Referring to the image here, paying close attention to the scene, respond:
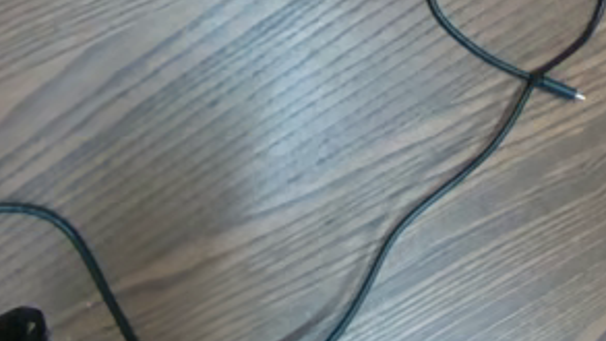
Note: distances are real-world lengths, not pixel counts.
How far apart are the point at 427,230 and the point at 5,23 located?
25.8 cm

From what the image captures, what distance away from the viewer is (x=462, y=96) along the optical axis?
396mm

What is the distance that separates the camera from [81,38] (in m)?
0.376

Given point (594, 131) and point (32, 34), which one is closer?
point (32, 34)

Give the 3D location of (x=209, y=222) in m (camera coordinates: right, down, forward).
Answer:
(-0.050, 0.028, 0.386)

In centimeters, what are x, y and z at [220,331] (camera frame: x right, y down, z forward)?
(-4.4, 8.8, 38.9)

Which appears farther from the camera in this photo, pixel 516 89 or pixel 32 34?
pixel 516 89

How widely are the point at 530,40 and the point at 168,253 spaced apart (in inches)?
9.72

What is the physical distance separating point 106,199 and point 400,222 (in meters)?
0.163

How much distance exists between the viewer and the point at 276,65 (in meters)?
0.385

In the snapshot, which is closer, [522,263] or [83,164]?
[83,164]

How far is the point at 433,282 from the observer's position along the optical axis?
0.399 meters

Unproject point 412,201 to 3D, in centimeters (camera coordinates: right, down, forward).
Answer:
(6.5, 1.8, 39.6)

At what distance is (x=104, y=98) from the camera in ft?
1.240

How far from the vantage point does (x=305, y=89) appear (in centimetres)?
38.7

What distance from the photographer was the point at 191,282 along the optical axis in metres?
0.386

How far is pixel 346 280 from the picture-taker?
0.394 m

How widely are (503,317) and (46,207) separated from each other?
267 mm

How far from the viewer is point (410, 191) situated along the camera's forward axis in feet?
1.297

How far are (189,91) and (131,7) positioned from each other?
0.183 feet

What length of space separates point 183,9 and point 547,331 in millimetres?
289
